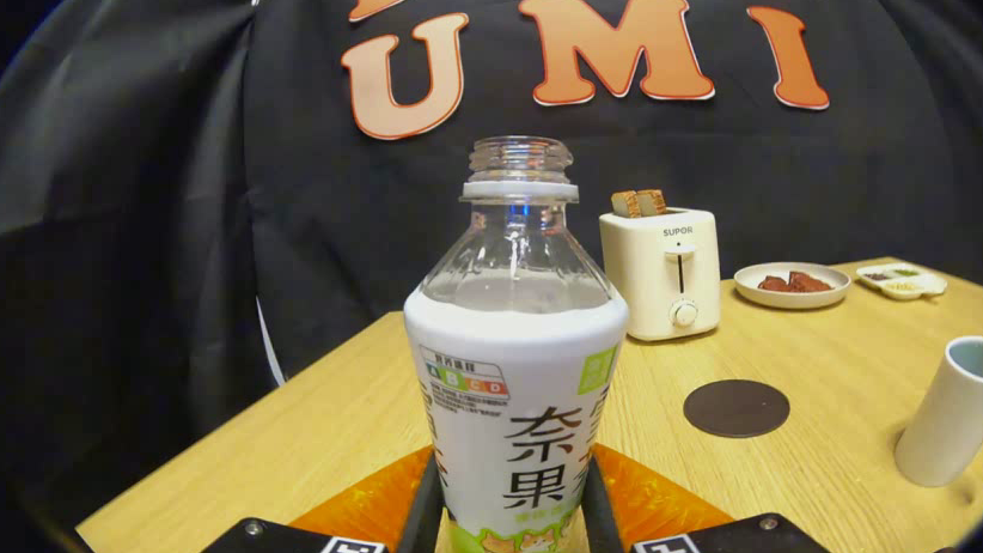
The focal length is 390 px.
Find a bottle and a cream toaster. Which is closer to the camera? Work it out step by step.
Bottle: at (517, 310), depth ≈ 8.3 cm
Cream toaster: at (660, 248), depth ≈ 37.9 cm
Comparison: 8.3 < 37.9
Closer to the camera: bottle
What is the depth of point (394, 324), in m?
0.651
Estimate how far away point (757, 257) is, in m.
0.653
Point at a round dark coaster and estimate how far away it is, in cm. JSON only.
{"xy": [734, 409], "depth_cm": 25.7}
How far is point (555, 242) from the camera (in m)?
0.095
